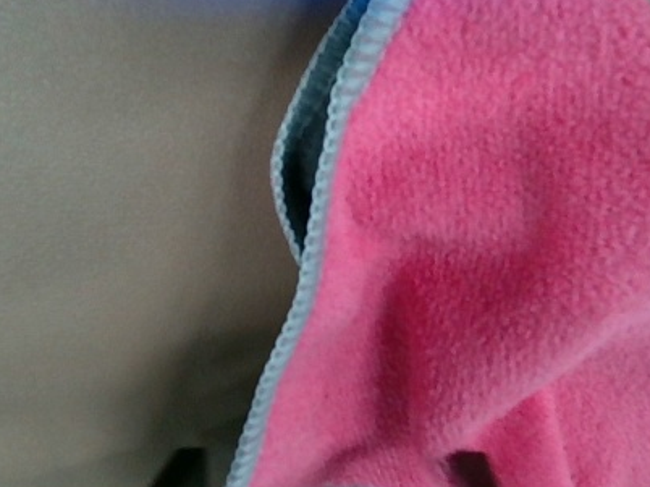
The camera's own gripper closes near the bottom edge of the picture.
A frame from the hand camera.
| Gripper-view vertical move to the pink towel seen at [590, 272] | up |
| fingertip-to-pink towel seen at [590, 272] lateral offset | right: 5.3 centimeters |
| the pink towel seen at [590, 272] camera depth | 12.5 centimeters |
